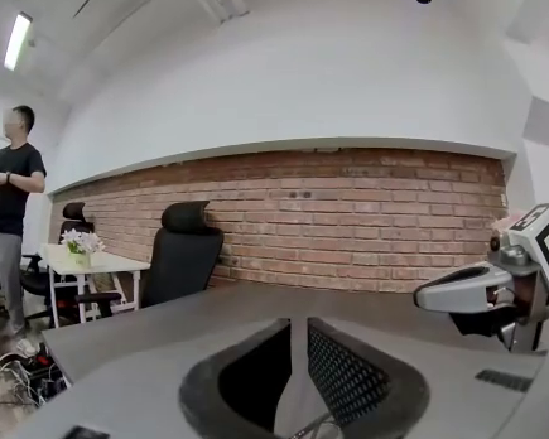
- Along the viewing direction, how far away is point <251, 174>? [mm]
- 1039 millimetres
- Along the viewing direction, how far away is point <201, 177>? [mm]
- 1157 millimetres
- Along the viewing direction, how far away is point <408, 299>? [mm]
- 606 millimetres
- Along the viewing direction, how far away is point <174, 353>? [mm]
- 295 millimetres
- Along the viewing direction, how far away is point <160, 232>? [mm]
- 1076 millimetres
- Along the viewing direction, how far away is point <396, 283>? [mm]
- 726 millimetres
